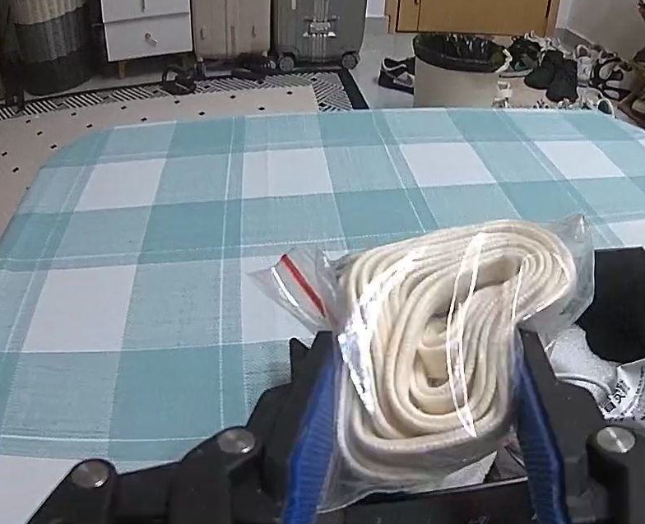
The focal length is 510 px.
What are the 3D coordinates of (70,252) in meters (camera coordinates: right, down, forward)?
(-0.193, -0.003, 0.351)

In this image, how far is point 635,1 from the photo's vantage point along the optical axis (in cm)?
168.5

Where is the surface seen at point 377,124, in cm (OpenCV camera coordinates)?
(5.4, -14.2, 50.8)

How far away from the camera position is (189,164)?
44.6 cm

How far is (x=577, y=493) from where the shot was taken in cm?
6.6

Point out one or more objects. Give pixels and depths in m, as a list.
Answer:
- black box (638, 300): 0.233 m
- teal checked tablecloth (183, 243): 0.360 m

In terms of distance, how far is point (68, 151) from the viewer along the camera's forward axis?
18.34 inches

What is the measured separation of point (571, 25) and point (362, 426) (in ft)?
9.026

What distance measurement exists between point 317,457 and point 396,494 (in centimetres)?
7.5

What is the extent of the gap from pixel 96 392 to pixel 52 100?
1.805m

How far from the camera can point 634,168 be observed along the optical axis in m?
0.448

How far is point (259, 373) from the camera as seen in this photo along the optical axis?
27.5 cm

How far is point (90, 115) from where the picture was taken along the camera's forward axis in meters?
1.564

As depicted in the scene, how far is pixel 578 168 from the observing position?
444 millimetres

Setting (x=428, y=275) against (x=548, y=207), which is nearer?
(x=428, y=275)

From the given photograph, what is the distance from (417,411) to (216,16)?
1840mm

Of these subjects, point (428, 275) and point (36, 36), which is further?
point (36, 36)

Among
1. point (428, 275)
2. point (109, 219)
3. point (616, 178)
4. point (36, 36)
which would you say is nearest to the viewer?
point (428, 275)
